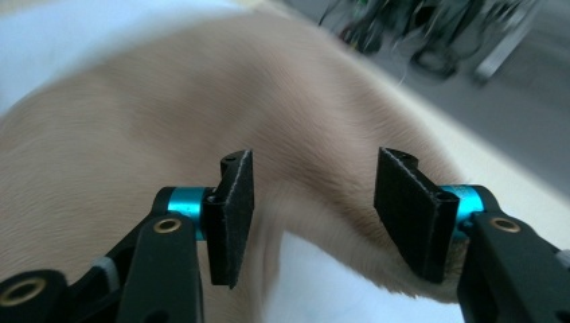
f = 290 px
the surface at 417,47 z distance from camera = 1.44 m
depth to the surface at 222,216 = 0.07 m
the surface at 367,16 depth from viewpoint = 1.50 m
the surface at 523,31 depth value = 1.39 m
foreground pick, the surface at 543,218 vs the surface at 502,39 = The surface at 543,218
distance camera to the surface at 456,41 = 1.47 m
